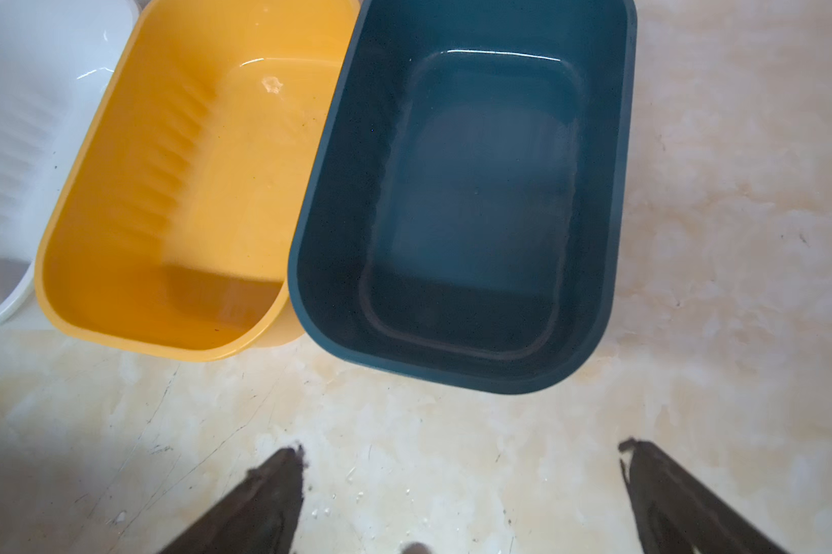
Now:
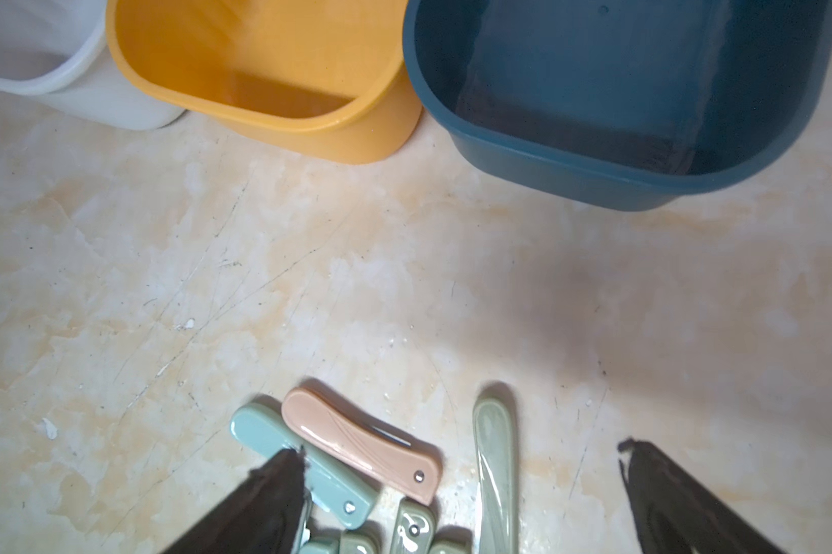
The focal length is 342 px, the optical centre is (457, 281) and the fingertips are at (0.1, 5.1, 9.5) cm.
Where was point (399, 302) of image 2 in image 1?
[321, 472]
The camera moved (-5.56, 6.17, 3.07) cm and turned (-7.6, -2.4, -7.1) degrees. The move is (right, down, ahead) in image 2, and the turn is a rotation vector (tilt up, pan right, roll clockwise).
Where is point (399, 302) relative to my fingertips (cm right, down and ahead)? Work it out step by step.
Match in image 1: (321, 472)
Lens distortion: small, but non-square pixels can throw off triangulation
Estimated depth ≈ 20.8 cm
Right of the camera = (x - centre x) × depth / focal length = (399 - 457) × 20.8 / 342 = -3.5 cm
Down from the camera = (y - centre y) × depth / focal length = (302 - 281) × 20.8 / 342 = 1.3 cm
Offset = (right, down, depth) - fingertips = (-3.5, 1.3, 20.8) - (0.1, 5.1, 9.5) = (-3.6, -3.8, 11.3) cm
Would the fingertips close on that exact spot? no
